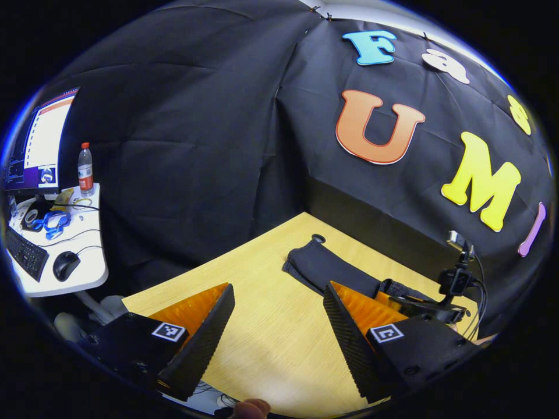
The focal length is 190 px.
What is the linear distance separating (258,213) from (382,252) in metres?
0.595

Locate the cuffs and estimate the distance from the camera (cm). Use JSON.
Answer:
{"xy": [312, 265], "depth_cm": 46.6}

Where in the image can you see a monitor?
(45, 139)

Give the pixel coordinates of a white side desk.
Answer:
(88,273)

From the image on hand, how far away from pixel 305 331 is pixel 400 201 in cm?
53.2

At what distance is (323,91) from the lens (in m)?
0.567

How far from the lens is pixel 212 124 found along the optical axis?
58.3 cm

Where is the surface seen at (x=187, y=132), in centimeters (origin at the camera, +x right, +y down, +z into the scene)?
(-32.7, -31.1, 55.4)

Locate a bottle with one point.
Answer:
[85, 169]

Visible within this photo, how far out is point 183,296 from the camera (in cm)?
30.2

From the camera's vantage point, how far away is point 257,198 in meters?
0.865

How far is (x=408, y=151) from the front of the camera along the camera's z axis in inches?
18.94

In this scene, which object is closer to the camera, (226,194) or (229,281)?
(229,281)

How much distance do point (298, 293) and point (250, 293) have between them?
0.364 feet

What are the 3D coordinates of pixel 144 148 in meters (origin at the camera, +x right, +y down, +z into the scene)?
(-0.473, -0.244, 0.491)

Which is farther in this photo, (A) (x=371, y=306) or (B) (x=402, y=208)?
(B) (x=402, y=208)

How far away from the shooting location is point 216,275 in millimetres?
383

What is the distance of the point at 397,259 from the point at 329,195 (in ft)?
1.325

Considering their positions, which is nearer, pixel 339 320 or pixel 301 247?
pixel 339 320

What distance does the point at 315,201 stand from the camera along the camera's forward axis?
73.8cm

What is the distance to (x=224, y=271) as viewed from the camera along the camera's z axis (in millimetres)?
402
